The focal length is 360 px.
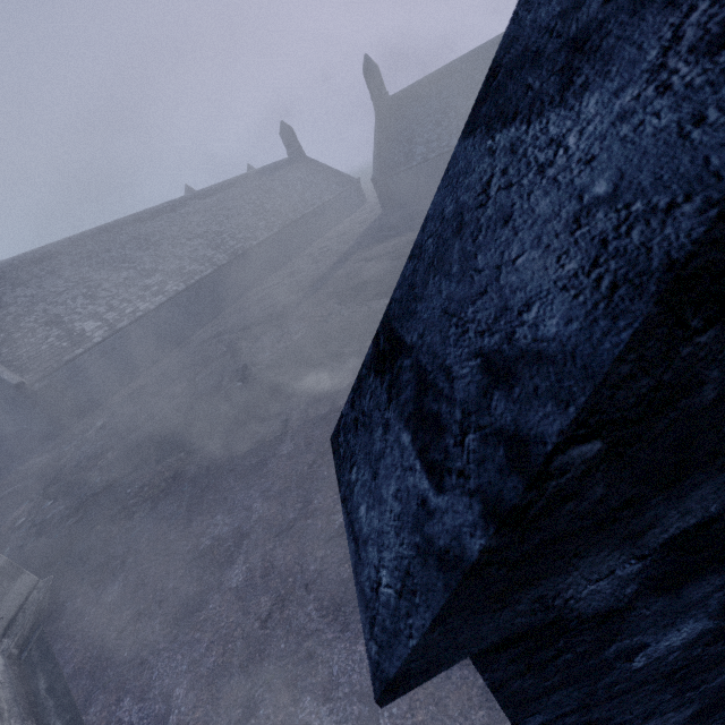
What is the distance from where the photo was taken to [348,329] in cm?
1494

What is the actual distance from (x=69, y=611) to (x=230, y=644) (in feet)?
16.1

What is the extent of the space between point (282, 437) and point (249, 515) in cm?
248

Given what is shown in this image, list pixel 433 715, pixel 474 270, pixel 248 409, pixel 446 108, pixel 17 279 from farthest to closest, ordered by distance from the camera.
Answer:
pixel 446 108 → pixel 17 279 → pixel 248 409 → pixel 433 715 → pixel 474 270

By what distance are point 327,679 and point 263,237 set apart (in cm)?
3376

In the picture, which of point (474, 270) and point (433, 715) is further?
point (433, 715)

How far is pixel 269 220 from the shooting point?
3575 centimetres

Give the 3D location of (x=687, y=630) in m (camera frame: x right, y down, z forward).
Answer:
(0.71, 0.58, 0.79)

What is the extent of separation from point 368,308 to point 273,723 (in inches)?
524

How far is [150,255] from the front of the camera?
89.7 ft

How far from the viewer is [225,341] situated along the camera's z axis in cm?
2097

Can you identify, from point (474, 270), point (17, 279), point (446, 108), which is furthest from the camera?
point (446, 108)

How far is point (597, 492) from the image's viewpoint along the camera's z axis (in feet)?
1.54

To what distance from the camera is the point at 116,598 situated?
775 centimetres

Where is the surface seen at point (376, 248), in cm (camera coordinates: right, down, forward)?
(97, -780, 2483)

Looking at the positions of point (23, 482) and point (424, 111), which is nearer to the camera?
point (23, 482)

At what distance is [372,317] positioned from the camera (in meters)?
14.9

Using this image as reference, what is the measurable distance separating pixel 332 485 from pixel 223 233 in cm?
3027

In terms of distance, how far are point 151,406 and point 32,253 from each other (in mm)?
16928

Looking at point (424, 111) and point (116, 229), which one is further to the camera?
point (424, 111)

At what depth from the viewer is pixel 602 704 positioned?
2.82 ft

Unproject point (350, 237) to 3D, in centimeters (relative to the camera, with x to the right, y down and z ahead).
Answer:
(-107, -1129, 3269)

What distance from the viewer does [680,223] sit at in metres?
0.33
